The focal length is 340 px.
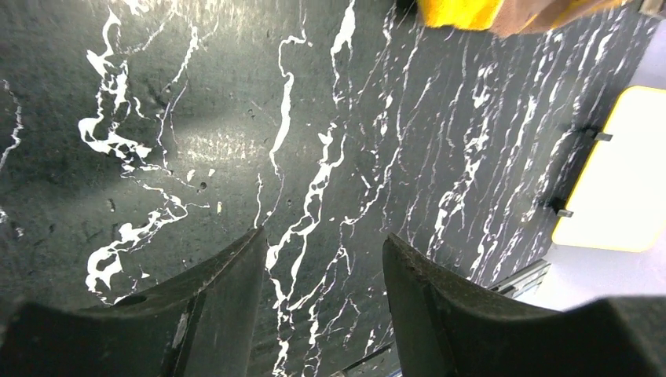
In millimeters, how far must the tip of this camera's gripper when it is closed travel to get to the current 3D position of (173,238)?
99

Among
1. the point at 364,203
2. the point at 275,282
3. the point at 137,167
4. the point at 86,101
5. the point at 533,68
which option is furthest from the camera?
the point at 533,68

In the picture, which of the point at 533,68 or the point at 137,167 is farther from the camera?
the point at 533,68

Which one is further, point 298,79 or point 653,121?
point 653,121

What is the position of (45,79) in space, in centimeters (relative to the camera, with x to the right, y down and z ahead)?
(-11.3, -4.5, 13.4)

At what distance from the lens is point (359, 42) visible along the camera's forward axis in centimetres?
22.0

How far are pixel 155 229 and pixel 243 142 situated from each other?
6.9 cm

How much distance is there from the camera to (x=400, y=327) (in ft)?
0.350

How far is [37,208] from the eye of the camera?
0.149m

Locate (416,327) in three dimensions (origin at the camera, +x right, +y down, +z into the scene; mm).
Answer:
(23, 35, 87)

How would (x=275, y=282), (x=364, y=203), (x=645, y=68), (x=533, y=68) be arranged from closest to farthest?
(x=275, y=282), (x=364, y=203), (x=533, y=68), (x=645, y=68)

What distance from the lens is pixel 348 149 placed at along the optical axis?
253 mm

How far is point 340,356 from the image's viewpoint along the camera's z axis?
37.6 cm

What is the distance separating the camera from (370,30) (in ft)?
0.727

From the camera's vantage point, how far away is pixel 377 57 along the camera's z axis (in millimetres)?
235

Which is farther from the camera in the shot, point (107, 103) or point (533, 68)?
point (533, 68)

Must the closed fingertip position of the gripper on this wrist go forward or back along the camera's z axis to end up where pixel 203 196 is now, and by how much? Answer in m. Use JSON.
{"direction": "forward", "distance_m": 0.047}

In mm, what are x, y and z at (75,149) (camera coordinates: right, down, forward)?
(-112, -19, 149)

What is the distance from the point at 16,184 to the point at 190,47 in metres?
0.095

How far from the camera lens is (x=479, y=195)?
1.397ft

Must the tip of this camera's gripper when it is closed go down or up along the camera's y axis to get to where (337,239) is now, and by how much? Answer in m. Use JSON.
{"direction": "down", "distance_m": 0.022}

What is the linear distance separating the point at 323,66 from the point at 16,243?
0.591ft

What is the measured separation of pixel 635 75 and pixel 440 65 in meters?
0.645

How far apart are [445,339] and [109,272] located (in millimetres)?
182

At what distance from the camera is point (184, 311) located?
0.221ft

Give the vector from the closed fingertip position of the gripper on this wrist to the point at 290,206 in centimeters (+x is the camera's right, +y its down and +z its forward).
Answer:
(-2.4, -0.8, 9.2)

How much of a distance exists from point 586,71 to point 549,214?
0.292 meters
